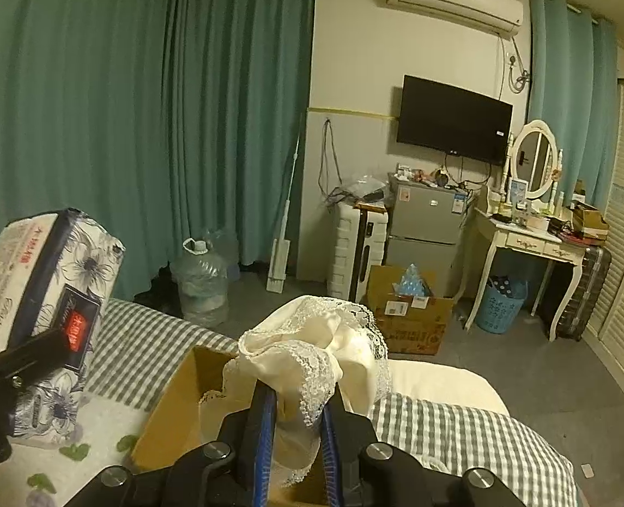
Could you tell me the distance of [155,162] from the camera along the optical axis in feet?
6.277

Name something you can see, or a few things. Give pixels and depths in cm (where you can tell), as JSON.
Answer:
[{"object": "box", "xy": [170, 411], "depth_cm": 35.1}, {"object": "cream lace cloth", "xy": [312, 353]}, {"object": "bed", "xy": [464, 423], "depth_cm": 43.9}]

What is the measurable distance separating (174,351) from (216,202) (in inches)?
72.45

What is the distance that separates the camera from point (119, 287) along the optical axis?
1639 millimetres

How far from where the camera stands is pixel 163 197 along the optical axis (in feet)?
6.837

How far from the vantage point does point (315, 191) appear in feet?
7.007

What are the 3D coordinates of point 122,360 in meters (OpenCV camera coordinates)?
(-0.331, 0.178, 0.496)

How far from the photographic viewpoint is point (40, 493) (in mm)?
240

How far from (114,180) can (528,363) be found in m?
2.534

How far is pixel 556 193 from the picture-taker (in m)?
1.836

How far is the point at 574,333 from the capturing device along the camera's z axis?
1.808 meters

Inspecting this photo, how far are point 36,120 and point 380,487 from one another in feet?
4.890

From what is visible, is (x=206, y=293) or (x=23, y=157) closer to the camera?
(x=23, y=157)

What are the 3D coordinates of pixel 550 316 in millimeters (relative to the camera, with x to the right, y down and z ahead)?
(1695, 378, 1906)

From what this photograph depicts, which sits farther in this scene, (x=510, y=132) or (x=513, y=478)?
(x=510, y=132)

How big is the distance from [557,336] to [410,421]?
2.166 metres

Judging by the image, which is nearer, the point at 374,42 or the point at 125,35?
the point at 125,35

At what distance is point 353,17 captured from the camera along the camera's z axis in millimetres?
1719
